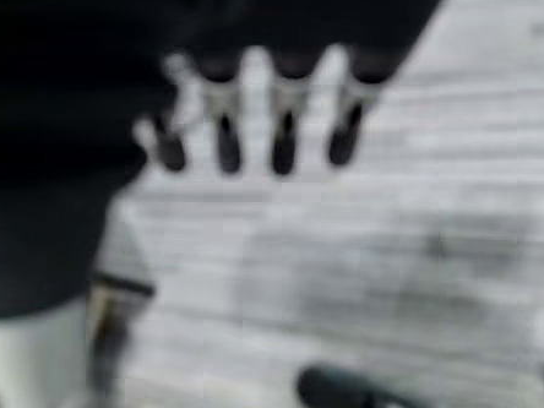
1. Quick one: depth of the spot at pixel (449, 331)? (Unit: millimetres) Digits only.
534
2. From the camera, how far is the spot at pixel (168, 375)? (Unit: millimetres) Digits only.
627
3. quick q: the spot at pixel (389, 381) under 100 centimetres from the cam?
Yep
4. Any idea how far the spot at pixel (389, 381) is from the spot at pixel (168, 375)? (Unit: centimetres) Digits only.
35.6
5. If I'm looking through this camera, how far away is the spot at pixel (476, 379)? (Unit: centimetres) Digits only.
50.3
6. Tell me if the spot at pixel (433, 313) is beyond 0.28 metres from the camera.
Yep
